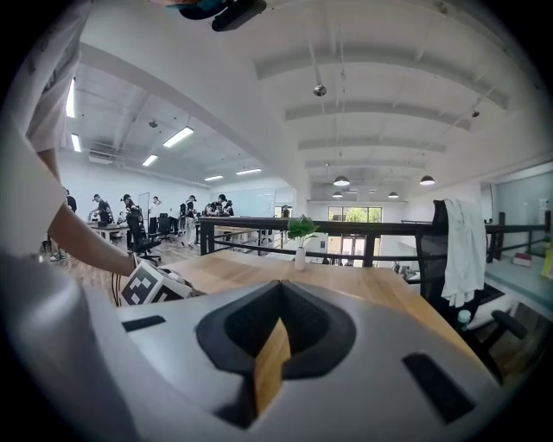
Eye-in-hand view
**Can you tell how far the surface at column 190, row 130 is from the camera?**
about 2110 millimeters

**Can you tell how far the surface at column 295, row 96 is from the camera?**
about 2219 millimeters

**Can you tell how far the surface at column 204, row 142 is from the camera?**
about 3674 millimeters

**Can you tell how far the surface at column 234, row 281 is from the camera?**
about 505 millimeters

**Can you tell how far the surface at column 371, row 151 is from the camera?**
about 3709 millimeters

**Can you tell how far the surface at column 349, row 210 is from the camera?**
about 5620 millimeters

